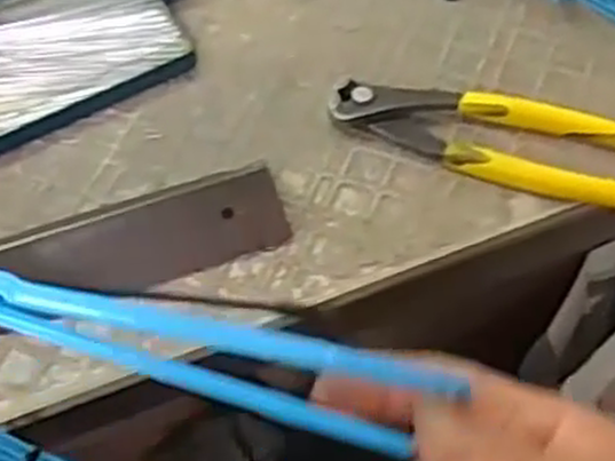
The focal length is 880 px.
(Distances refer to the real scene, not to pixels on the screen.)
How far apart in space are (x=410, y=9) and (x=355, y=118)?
0.090m

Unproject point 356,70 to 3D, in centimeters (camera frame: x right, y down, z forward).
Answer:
(2.5, -8.2, 44.8)

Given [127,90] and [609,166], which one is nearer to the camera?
[609,166]

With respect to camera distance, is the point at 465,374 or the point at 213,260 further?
the point at 213,260

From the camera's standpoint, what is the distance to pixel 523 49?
45.2 cm

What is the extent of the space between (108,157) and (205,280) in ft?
0.290

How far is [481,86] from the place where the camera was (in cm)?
44.1

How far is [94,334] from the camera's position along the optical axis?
24.8 cm

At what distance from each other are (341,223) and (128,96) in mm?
137

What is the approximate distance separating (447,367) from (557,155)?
0.177 m

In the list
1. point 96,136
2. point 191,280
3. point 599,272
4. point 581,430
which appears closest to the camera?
point 581,430

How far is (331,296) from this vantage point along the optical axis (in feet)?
1.244

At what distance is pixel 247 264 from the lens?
0.391m

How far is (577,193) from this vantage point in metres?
0.391

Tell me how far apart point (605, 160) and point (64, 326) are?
0.881 feet

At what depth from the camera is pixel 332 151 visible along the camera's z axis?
16.60 inches

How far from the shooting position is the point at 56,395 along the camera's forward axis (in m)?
0.366

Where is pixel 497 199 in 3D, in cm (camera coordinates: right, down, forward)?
(8.6, -1.4, 40.3)

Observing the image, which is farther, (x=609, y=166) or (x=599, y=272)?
(x=599, y=272)

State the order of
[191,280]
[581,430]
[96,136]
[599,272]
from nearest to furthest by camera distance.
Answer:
[581,430] < [191,280] < [96,136] < [599,272]

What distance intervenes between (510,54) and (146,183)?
0.641 feet

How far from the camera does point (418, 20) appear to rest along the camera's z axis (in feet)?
1.531

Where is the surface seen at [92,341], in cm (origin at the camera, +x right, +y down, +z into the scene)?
(-6.1, 3.2, 24.8)
